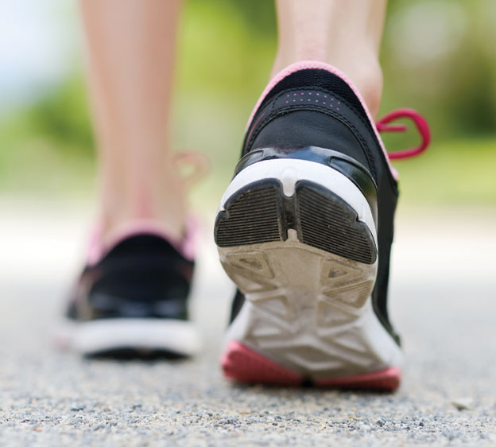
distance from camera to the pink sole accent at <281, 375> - 20.4 inches
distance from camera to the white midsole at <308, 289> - 18.5 inches
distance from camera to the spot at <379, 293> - 19.7 inches
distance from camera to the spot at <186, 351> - 24.4 inches
